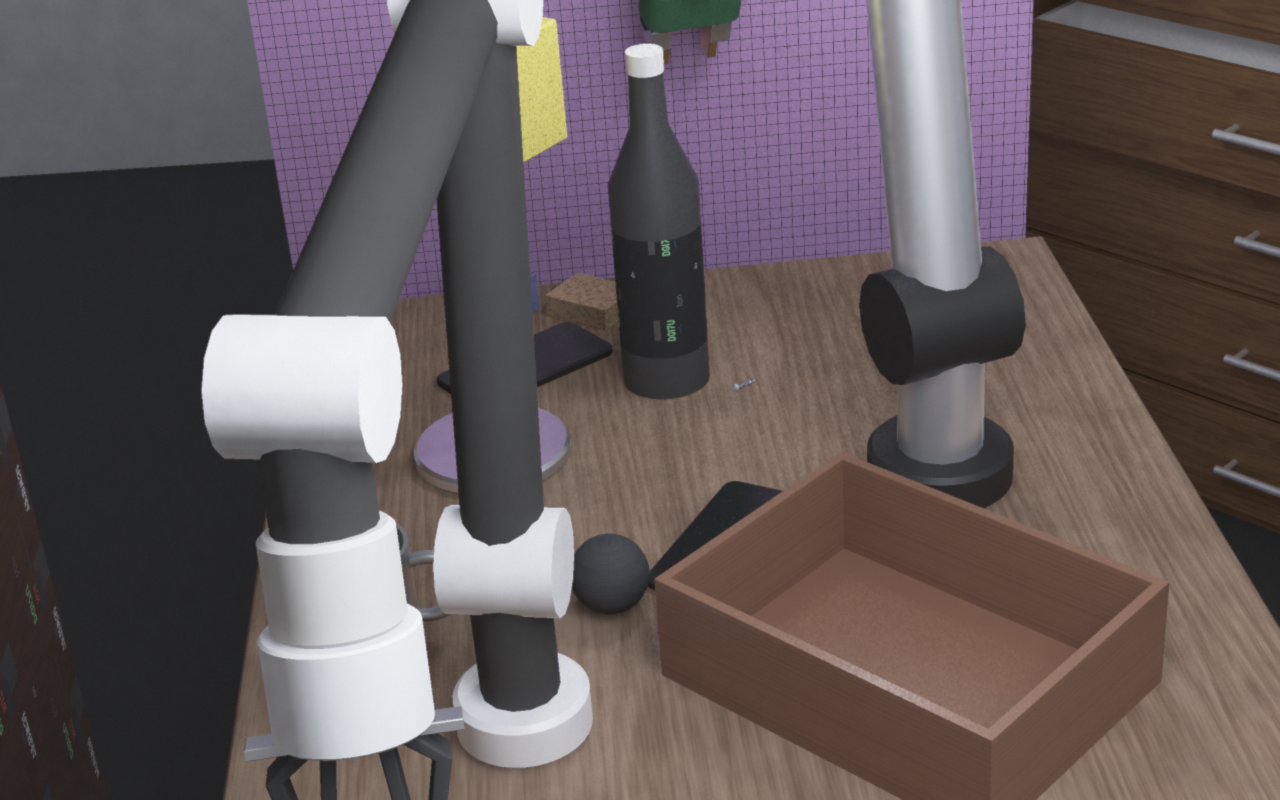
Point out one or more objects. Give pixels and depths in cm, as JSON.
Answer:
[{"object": "box", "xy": [584, 301], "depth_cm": 183.8}, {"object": "bottle", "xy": [657, 244], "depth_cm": 164.2}]

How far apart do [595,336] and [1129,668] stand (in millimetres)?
665

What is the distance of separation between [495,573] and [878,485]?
13.13 inches

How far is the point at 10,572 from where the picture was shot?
1.911 metres

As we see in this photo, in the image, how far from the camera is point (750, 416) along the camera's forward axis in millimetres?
1681

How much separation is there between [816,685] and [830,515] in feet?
0.732

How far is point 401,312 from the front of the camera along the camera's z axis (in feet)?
6.204

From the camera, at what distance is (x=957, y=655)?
1.376 metres

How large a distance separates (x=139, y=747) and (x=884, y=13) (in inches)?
55.66

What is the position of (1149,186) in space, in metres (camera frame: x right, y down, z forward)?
(0.640, -0.268, 2.508)

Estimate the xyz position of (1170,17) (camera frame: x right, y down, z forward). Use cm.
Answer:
(63.8, -46.0, 240.2)

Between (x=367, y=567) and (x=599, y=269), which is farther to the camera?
(x=599, y=269)

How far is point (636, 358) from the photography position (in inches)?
67.12

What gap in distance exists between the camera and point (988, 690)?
134.1 cm

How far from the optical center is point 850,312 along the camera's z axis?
6.005 ft

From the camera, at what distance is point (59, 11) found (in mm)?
3774

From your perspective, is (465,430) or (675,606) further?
(675,606)

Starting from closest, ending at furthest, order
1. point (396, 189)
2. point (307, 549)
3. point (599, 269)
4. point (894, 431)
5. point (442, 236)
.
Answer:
point (307, 549) → point (396, 189) → point (442, 236) → point (894, 431) → point (599, 269)
